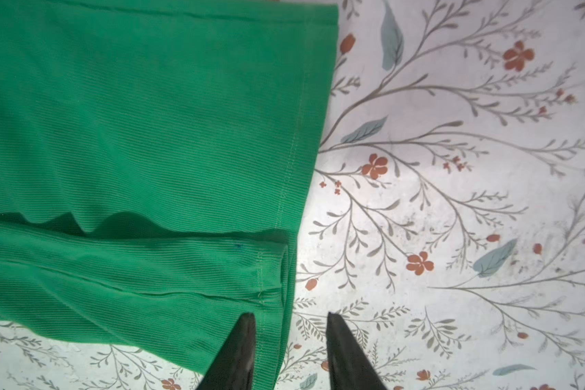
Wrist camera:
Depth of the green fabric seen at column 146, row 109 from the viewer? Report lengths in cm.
13.2
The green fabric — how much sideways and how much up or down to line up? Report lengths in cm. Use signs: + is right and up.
[-8.1, +7.0]
